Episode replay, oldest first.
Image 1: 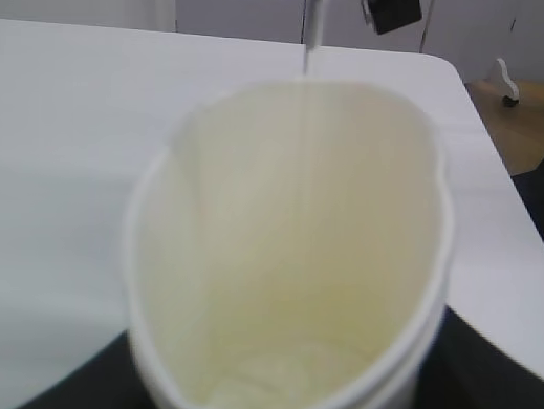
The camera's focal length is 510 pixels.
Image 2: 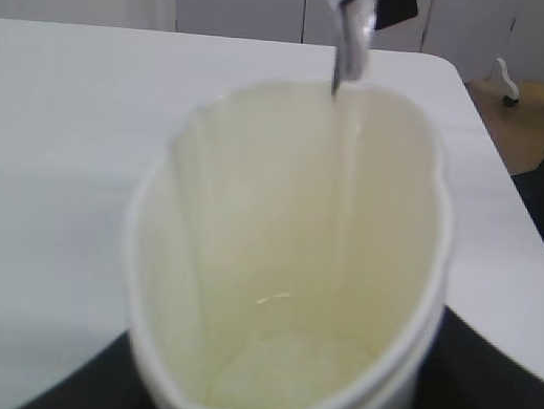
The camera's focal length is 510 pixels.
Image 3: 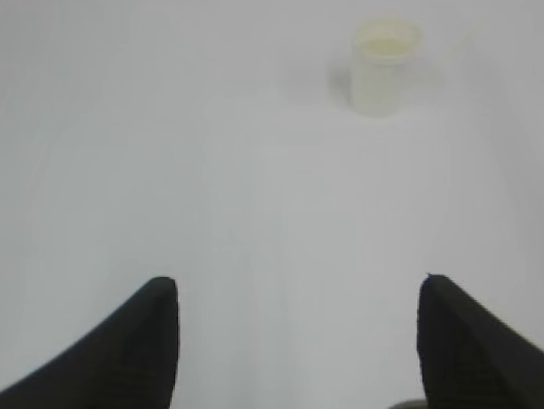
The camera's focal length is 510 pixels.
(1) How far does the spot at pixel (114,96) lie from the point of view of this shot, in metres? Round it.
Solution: 0.55
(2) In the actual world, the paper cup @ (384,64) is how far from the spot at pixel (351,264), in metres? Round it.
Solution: 0.20
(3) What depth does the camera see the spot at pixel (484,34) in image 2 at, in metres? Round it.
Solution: 1.57
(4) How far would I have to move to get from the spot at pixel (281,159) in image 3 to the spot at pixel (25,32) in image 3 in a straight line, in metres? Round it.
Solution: 0.36
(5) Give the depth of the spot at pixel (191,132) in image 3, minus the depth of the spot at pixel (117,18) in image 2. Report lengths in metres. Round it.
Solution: -0.57
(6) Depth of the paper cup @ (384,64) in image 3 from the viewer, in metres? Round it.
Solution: 0.49
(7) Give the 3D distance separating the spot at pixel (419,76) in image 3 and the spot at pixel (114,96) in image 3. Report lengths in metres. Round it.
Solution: 0.34
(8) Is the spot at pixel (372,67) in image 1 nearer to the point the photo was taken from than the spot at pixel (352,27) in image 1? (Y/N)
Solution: Y
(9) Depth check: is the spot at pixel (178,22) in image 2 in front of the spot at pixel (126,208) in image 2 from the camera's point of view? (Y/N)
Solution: N
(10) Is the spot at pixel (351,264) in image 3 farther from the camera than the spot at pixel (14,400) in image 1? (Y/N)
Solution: Y
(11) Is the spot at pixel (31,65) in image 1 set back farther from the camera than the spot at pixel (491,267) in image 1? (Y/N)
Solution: Y
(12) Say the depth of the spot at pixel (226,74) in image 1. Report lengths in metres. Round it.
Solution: 0.42
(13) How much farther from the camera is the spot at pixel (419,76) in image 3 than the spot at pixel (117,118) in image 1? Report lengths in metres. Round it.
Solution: 0.22
